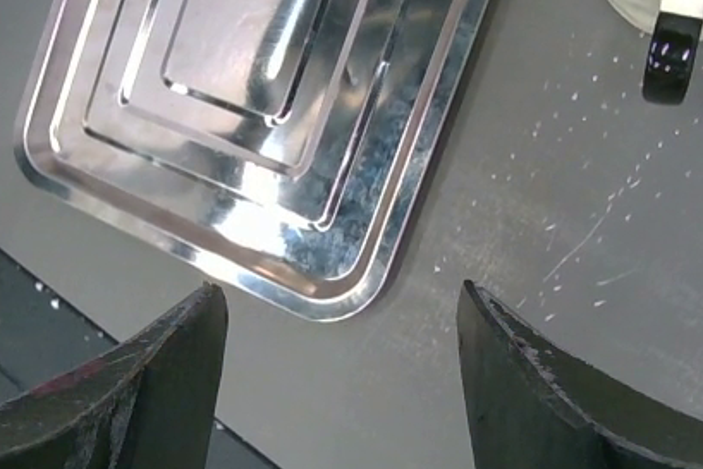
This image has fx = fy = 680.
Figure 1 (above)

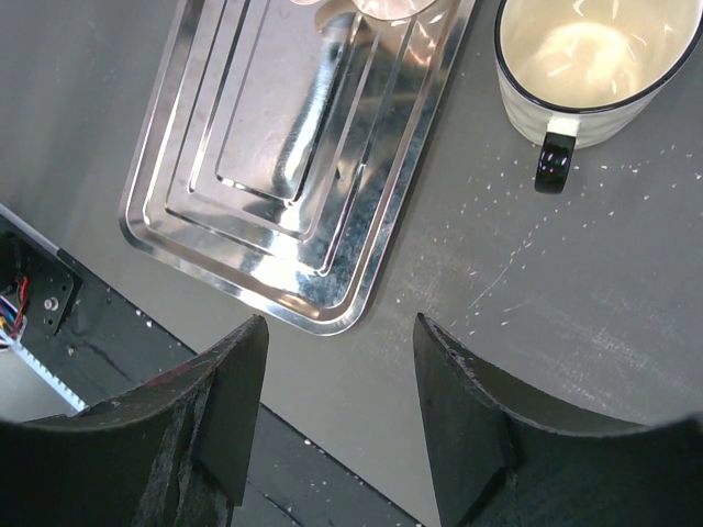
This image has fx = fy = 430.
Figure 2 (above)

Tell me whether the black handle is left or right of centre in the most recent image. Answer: right
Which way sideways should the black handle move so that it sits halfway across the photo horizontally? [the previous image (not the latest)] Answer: left
